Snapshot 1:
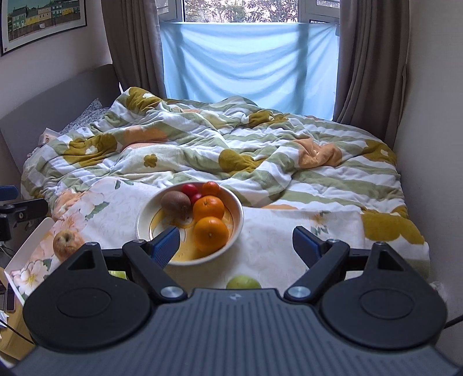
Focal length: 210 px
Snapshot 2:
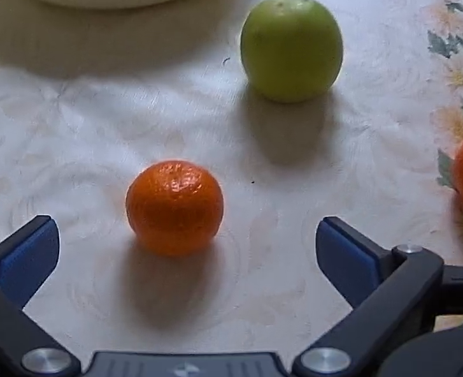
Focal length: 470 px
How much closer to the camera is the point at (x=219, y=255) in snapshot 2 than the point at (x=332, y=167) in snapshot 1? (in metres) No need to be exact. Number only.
0.64
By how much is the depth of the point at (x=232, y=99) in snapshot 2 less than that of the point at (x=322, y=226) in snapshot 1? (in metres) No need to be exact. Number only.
0.15
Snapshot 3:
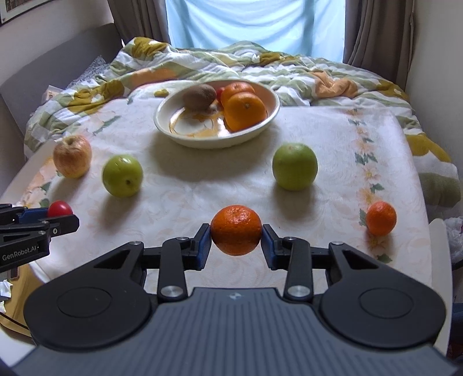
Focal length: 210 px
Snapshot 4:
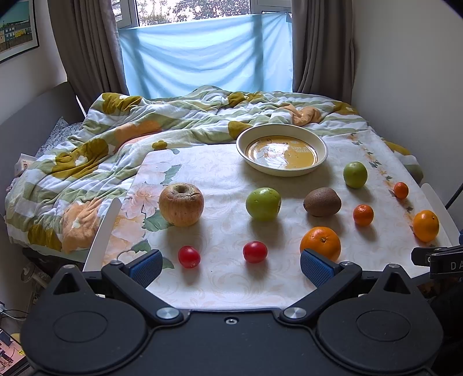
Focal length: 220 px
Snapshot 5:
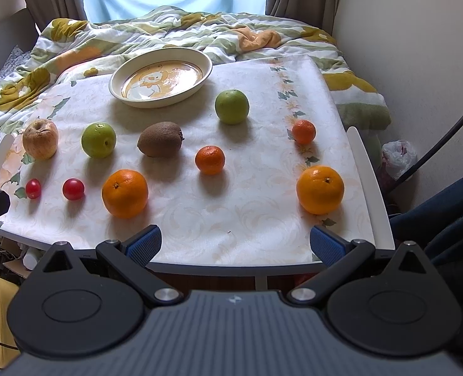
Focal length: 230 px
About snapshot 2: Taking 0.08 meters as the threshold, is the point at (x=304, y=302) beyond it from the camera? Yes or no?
yes
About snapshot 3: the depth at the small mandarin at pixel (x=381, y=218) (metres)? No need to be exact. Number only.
0.17
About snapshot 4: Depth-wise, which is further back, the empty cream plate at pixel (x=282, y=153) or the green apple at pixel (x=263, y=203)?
empty cream plate
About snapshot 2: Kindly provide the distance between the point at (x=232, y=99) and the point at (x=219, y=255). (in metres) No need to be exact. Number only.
0.08
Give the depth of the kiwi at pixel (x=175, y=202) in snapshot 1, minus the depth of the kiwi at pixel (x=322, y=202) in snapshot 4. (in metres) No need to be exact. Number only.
0.08
